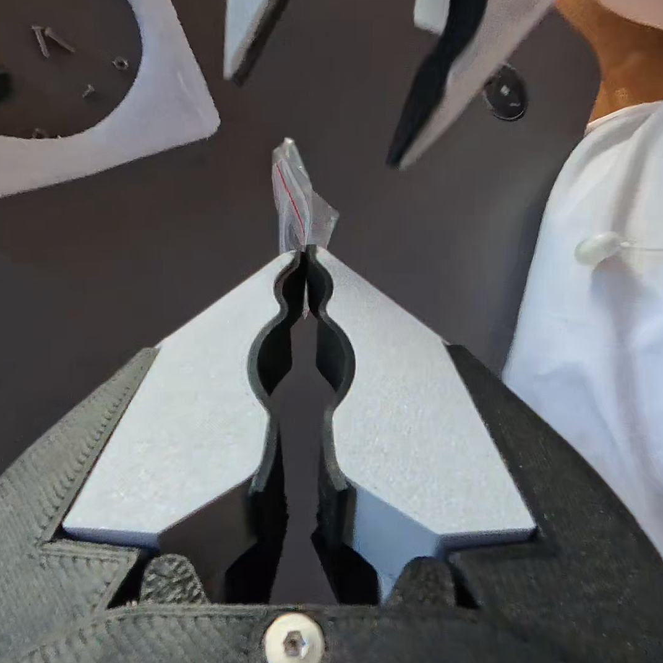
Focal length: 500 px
**Not the pixel distance, the real one: how far is the point at column 120, row 248 from the point at column 407, row 344? A rough figure will do.**
142 mm

**Not the pixel distance, the real one: how far is the point at column 583, row 54 from the point at column 88, row 119? A rough figure will do.**
302 mm

**Not the pixel distance, the real one: how far is the point at column 654, row 94 from the point at column 420, row 508? A rough figure will do.**
2549 mm

**Check if the point at column 654, row 94 is closer to camera than the point at column 420, row 508.**
No

